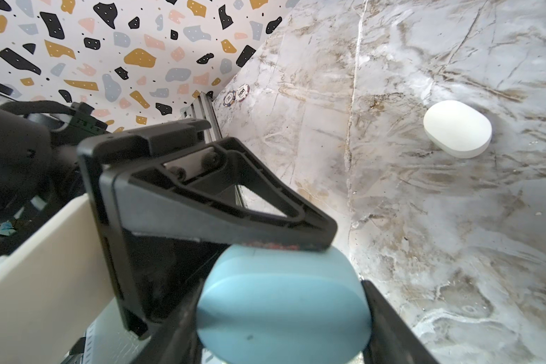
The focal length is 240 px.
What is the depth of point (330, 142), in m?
0.336
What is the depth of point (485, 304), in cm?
19.2
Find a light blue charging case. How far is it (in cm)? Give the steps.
Pixel: (284, 312)
Edges: (197, 307), (369, 310)
Span in pixels = √((369 - 197)² + (310 - 307)²) = 172 px
Physical span ≈ 5.5 cm
Depth = focal length × physical span / span in pixels = 240 × 5.5 / 172 = 7.7 cm
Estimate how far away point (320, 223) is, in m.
0.090
